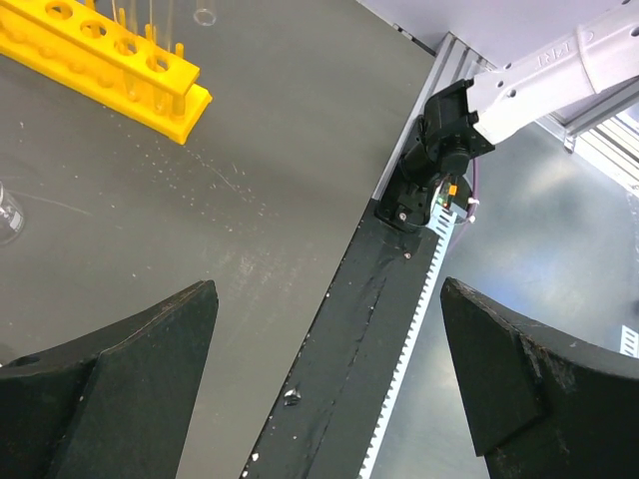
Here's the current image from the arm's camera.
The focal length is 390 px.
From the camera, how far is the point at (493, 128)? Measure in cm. That's 40.8 centimetres.
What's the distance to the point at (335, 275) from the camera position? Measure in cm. Its depth is about 47.8 centimetres.
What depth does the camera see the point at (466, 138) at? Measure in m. It's roughly 0.429 metres from the lens.
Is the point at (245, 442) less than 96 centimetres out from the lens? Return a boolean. true
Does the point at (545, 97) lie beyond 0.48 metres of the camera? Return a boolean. false
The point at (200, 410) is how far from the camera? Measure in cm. The point at (200, 410) sits about 38.1 centimetres away.
